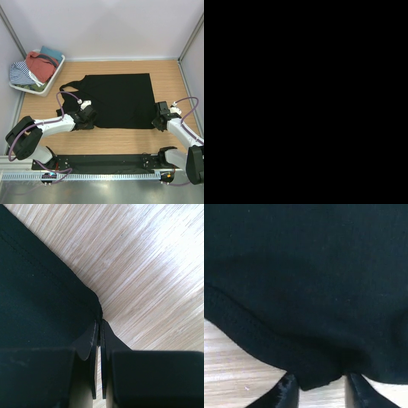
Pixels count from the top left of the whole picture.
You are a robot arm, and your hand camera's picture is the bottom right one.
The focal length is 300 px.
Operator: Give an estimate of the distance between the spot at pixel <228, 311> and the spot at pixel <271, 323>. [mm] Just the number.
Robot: 19
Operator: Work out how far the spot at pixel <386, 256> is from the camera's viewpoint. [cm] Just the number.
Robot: 13.7
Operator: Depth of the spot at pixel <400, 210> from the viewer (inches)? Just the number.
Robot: 5.2
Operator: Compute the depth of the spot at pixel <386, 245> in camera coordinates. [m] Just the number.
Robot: 0.135
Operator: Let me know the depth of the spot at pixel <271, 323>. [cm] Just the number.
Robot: 14.1
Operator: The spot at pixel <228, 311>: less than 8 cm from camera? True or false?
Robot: False.
